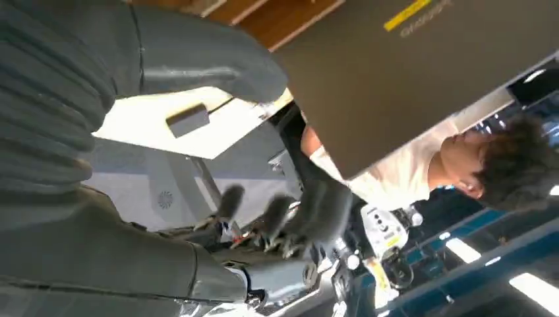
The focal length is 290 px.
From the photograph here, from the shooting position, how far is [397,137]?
11.82 inches
